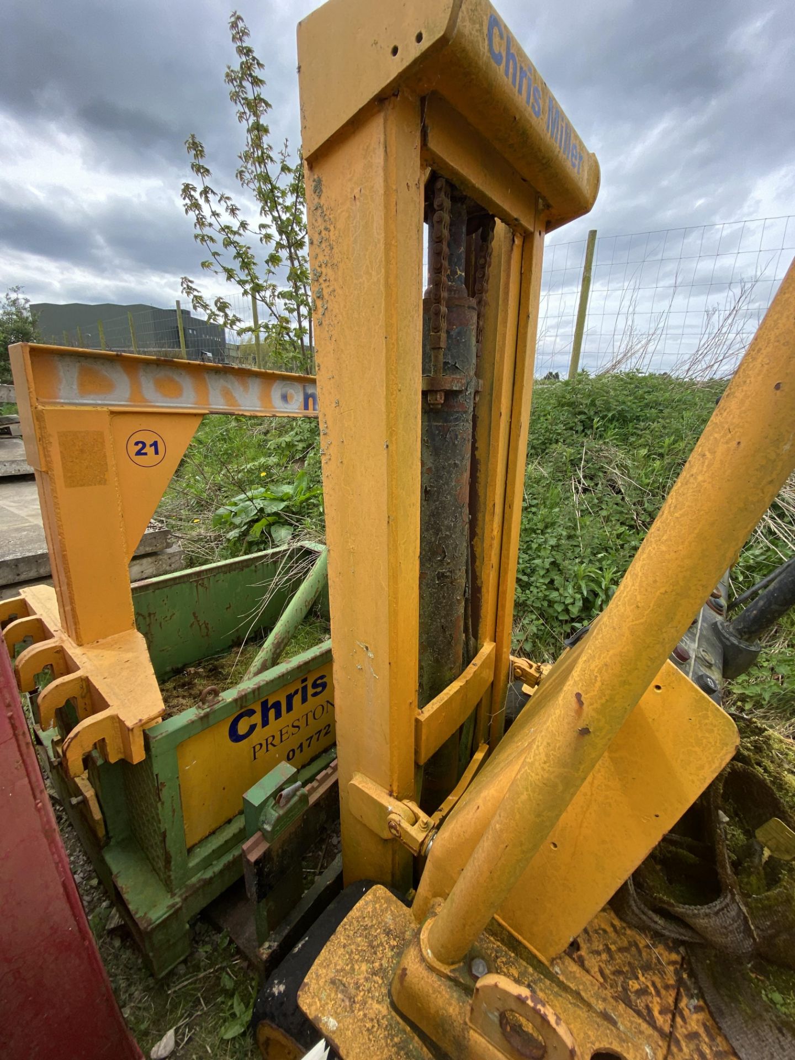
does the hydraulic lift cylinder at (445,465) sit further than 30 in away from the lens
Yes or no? Yes
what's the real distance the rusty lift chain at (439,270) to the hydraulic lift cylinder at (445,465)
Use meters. 0.39 m
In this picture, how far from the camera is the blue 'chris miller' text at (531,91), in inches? 33 in
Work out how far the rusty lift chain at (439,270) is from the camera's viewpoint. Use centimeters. 102 cm
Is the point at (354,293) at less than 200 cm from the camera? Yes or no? Yes
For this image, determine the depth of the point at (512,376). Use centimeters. 124 cm
